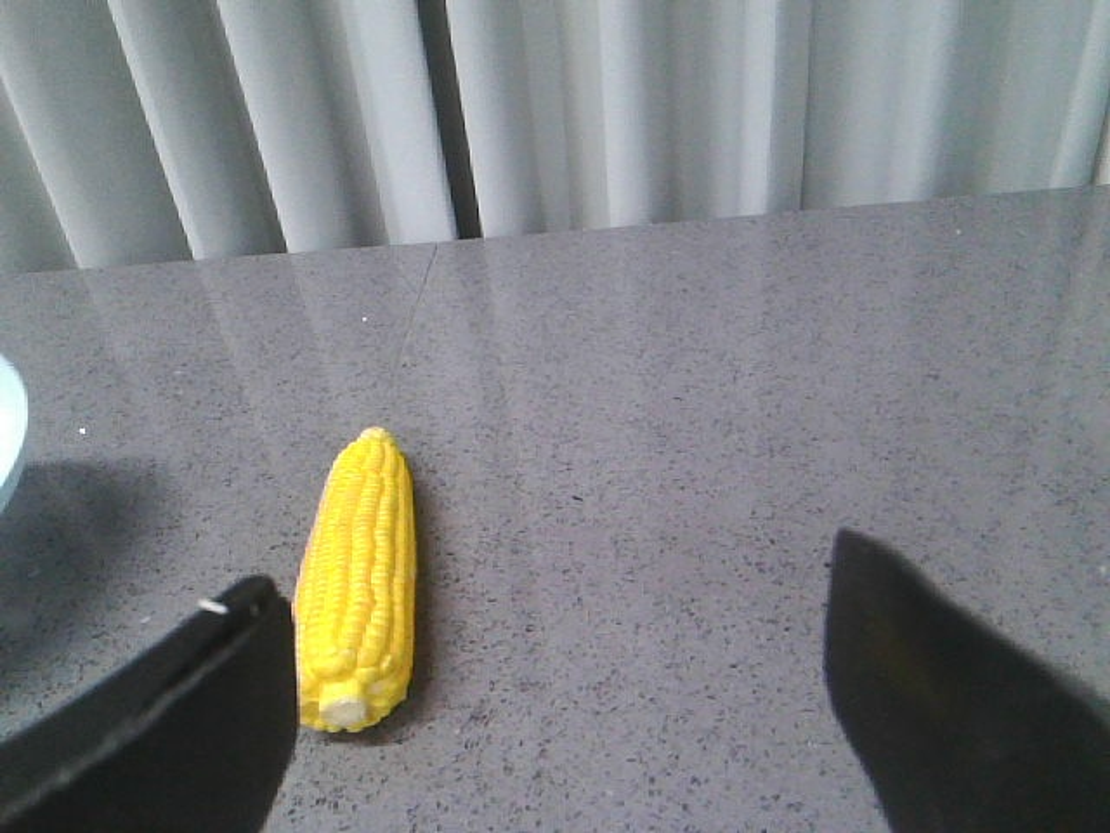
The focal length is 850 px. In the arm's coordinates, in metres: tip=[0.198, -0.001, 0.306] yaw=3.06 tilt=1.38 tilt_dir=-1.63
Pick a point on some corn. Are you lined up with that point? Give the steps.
Corn: at (359, 582)
Spot straight below the gripper: below the picture
Gap right in the picture ≈ -0.099 m
Gap up in the picture ≈ 0.170 m
Picture right, in the arm's axes = (cos(yaw), sin(yaw)) = (cos(3.06), sin(3.06)) = (-0.997, 0.082)
Picture up, in the arm's axes = (-sin(yaw), cos(yaw)) = (-0.082, -0.997)
Move = gap right × picture right + gap up × picture up = -0.099 × (-0.997, 0.082) + 0.170 × (-0.082, -0.997) = (0.085, -0.178) m
Goal = tip + move = (0.198, -0.001) + (0.085, -0.178) = (0.283, -0.179) m
Length of the move = √(0.085² + (-0.178)²) = 0.197 m
Lined up (within 0.02 m)? 0.197 ≥ 0.02, so no
